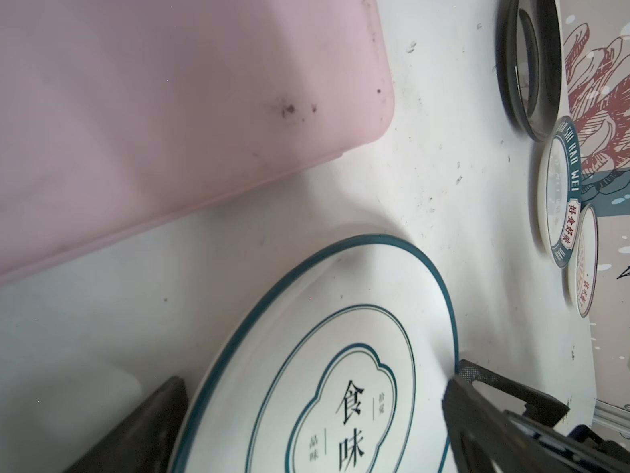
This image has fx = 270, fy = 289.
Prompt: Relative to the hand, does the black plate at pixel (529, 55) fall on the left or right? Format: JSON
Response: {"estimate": "right"}

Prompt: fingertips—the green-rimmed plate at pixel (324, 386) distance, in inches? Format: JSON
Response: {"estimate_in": 1.5}

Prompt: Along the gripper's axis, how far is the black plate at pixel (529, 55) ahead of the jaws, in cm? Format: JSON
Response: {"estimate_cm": 27.3}

